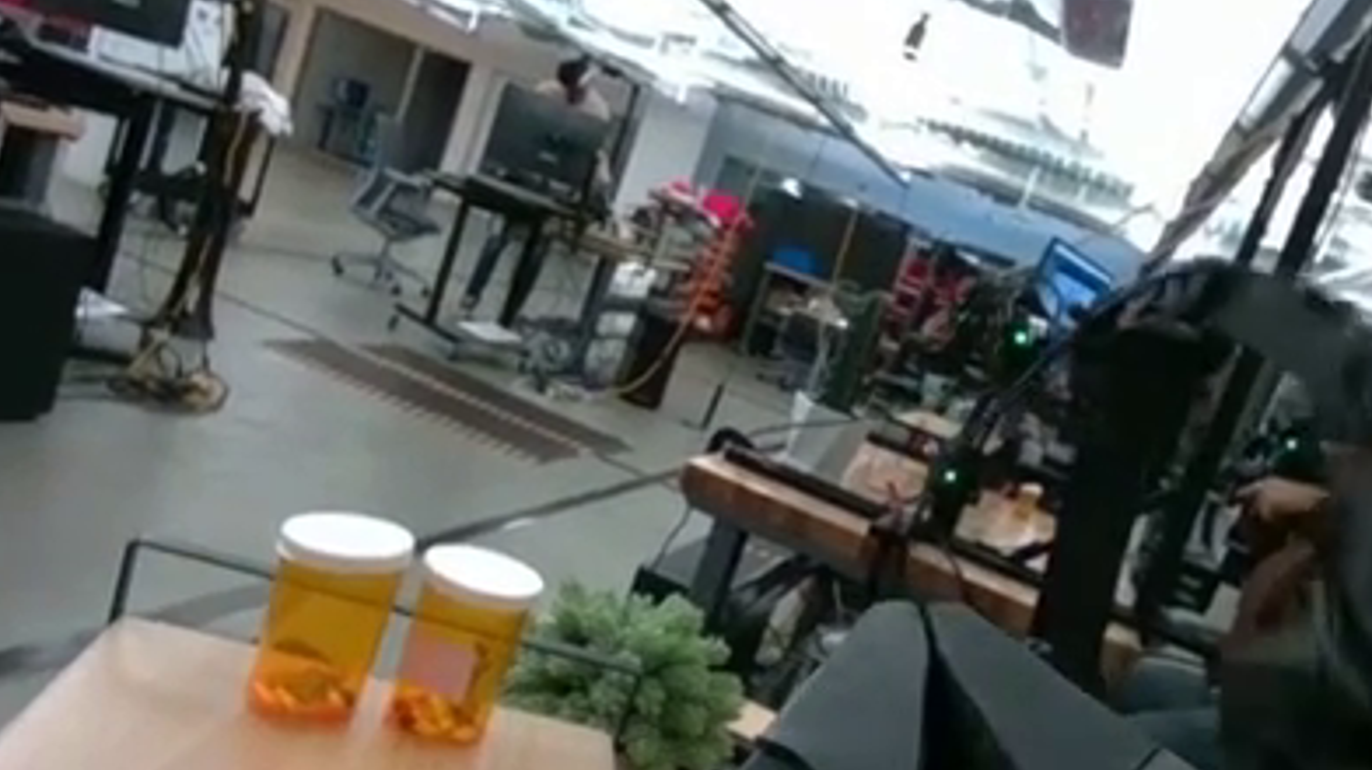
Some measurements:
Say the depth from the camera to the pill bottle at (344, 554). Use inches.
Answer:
16 in
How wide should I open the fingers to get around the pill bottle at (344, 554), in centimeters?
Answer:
4 cm
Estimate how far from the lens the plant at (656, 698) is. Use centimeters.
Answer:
64 cm
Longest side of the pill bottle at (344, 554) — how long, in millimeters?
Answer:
76 mm
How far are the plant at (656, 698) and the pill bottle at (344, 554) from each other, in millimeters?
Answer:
270 mm
